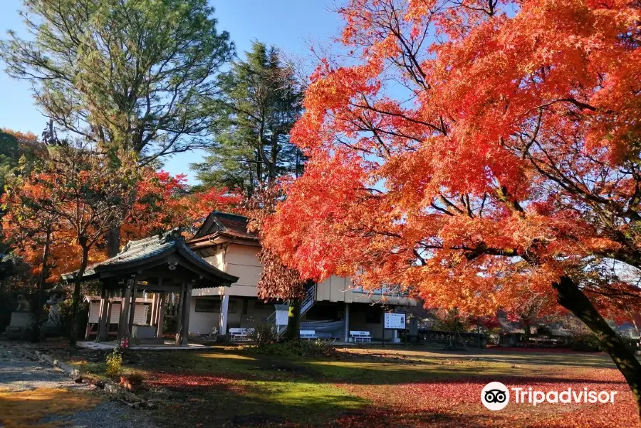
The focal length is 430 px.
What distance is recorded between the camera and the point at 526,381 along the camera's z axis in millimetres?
12086

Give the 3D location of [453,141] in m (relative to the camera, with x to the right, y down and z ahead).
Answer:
(1.95, -1.06, 6.37)

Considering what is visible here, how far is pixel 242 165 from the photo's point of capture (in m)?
31.8

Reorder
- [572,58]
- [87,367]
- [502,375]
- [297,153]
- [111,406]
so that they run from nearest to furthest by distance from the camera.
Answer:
[572,58], [111,406], [87,367], [502,375], [297,153]

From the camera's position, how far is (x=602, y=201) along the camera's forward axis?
6.95 metres

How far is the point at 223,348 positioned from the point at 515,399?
11114 mm

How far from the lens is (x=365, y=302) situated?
2512 cm

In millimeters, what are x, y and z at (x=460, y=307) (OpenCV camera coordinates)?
(2602, 1741, 8070)

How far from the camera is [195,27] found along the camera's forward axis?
2500 centimetres

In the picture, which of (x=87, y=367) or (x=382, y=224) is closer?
(x=382, y=224)

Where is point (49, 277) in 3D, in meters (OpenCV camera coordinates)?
(-13.48, 3.17, 21.59)

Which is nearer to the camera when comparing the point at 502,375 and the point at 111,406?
the point at 111,406

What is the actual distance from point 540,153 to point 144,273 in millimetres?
12605

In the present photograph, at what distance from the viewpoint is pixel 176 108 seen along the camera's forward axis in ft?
82.4

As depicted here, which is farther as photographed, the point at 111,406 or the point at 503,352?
the point at 503,352

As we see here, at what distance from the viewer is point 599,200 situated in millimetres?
6984

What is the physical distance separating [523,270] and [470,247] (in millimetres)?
1059

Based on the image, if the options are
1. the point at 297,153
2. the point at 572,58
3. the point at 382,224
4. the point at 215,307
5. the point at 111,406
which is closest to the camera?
the point at 572,58

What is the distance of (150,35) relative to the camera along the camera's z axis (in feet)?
76.7

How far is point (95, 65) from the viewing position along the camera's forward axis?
22.5 meters

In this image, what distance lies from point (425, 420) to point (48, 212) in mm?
13381

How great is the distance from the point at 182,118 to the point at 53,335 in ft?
43.0

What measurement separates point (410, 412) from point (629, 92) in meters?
5.84
